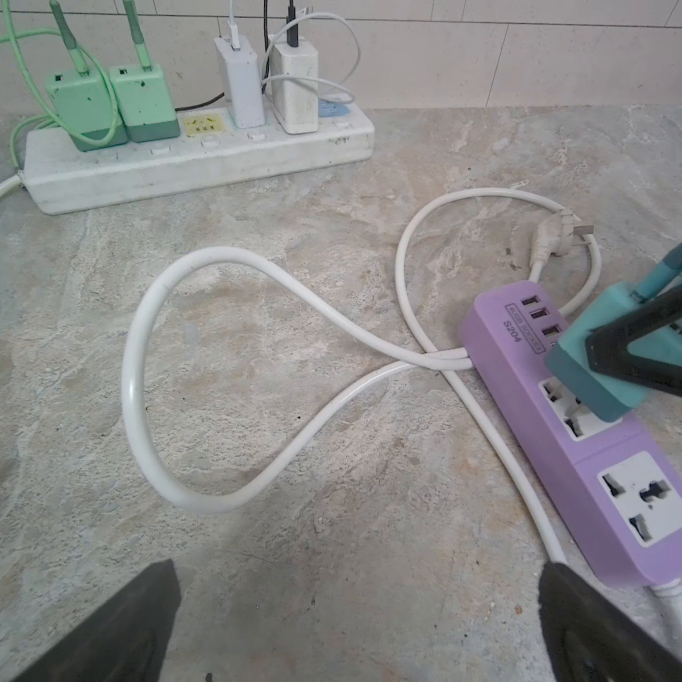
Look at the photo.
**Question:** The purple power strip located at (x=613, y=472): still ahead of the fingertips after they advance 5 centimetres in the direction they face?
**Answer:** yes

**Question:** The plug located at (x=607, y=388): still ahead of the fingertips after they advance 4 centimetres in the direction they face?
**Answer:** yes

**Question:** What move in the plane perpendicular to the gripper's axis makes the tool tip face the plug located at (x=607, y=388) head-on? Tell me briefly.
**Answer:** About 11.5 centimetres to the right and 0.1 centimetres up.

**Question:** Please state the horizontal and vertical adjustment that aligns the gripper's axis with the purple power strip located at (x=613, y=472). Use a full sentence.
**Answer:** It's 12.9 centimetres to the right and 4.1 centimetres down in the gripper's frame.

